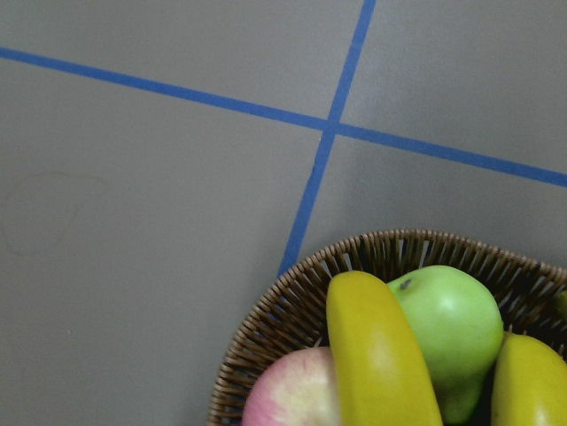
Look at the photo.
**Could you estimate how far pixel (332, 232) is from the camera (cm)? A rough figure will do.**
29 centimeters

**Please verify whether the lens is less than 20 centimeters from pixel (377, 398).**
yes

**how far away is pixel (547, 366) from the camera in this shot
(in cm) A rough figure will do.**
16 centimeters

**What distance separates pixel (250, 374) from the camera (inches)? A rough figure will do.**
9 inches

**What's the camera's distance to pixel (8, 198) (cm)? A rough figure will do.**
31 centimeters

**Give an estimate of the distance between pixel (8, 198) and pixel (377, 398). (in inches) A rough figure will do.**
12 inches

